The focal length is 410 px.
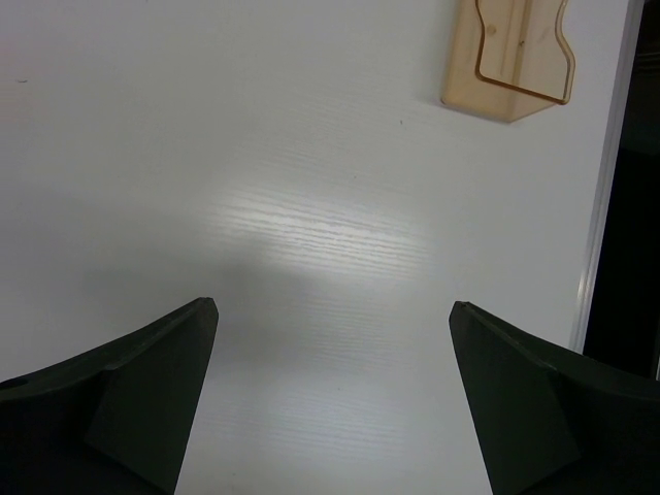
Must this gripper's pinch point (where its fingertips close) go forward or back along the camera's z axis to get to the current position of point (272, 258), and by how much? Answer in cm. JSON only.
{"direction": "forward", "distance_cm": 17.5}

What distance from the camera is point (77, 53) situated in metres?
0.292

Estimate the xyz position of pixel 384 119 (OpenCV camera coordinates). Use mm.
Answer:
(39, -112, 340)

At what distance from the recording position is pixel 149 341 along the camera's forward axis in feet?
0.331

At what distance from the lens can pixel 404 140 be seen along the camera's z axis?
13.53 inches

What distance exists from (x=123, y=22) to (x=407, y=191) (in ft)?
0.831

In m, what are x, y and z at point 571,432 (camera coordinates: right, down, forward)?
(0.043, 0.033, 0.073)

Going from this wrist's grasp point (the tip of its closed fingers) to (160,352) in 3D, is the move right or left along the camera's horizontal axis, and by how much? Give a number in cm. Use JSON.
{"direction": "left", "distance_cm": 4.2}

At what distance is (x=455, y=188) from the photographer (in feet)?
1.162

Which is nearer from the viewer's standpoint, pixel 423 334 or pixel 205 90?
pixel 205 90

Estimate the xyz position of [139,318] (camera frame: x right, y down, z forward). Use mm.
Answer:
(-149, 49, 304)

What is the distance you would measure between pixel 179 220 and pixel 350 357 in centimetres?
17.5

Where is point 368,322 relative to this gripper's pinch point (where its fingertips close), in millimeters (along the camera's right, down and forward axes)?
(29, 37, 192)

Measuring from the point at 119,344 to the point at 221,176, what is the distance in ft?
0.763

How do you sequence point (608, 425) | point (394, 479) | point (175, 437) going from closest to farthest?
point (608, 425) → point (175, 437) → point (394, 479)

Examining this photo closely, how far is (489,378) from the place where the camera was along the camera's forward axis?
112 mm

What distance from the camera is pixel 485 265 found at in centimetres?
36.2

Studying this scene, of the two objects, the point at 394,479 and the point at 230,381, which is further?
the point at 394,479

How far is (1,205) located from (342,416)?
0.988 ft

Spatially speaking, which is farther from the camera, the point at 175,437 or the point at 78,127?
the point at 78,127

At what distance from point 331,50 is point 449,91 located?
0.344 feet

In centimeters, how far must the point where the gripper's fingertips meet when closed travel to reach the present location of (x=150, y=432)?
7.0

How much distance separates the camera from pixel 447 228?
1.159 feet

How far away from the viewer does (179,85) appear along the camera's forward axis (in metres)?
0.306

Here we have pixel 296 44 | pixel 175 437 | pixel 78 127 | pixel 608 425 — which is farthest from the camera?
pixel 296 44

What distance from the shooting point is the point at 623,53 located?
1.278 feet

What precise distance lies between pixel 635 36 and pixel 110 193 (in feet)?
1.634
